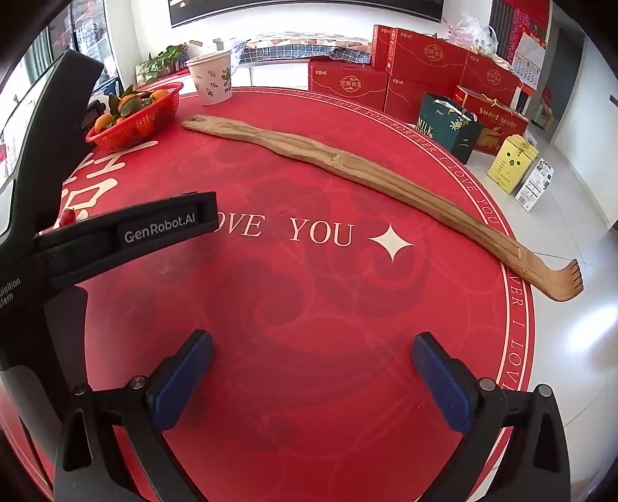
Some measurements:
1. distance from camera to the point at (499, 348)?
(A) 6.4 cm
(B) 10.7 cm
(B)
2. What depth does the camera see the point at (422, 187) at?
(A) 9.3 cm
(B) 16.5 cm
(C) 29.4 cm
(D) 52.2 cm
(B)
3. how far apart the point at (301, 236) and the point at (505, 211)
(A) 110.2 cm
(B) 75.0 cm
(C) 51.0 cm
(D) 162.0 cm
(A)
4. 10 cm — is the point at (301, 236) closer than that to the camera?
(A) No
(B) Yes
(A)
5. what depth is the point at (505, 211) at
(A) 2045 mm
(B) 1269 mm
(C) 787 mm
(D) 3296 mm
(C)
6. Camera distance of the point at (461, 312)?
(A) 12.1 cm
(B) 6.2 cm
(A)
